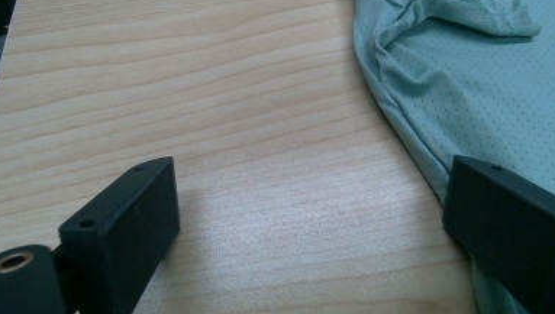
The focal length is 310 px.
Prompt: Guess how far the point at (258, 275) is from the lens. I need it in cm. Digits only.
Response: 9.3

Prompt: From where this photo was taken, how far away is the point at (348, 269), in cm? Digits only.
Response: 9.4

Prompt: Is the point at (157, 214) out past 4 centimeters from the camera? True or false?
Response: true

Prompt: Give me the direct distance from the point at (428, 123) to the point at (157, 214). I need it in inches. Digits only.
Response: 3.7

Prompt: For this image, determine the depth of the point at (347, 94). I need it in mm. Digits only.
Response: 122

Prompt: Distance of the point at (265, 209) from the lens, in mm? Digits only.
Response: 102

